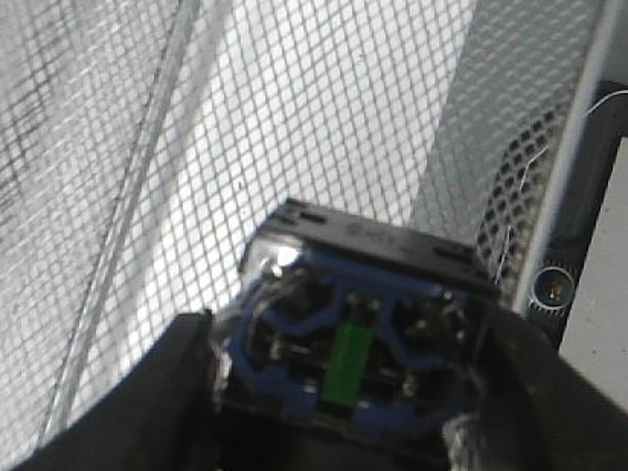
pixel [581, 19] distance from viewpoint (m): 0.191
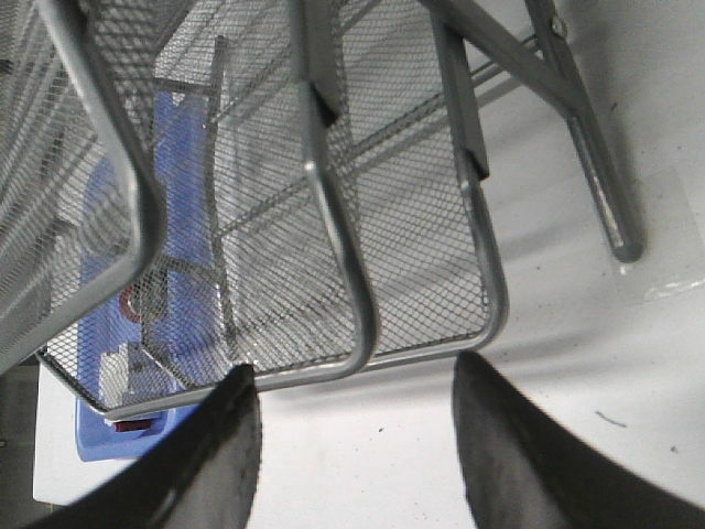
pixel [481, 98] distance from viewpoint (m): 0.251
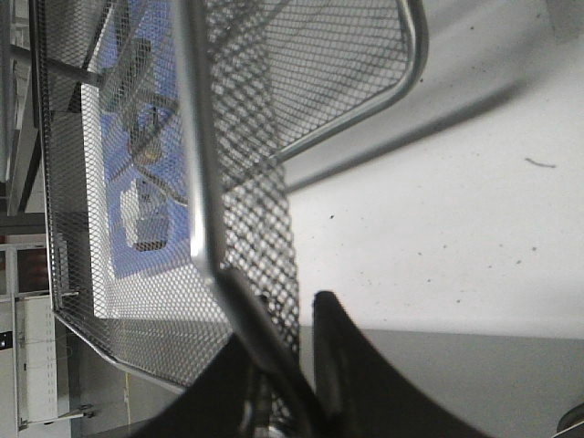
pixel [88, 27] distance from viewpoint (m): 0.264
